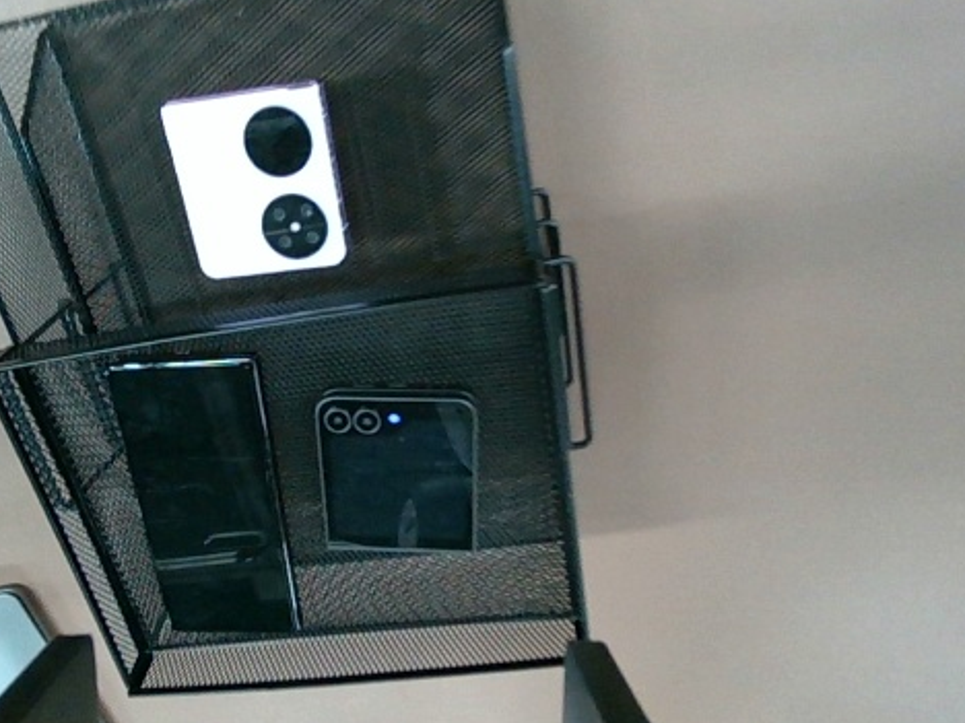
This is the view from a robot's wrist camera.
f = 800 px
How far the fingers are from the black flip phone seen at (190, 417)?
about 22.9 centimeters
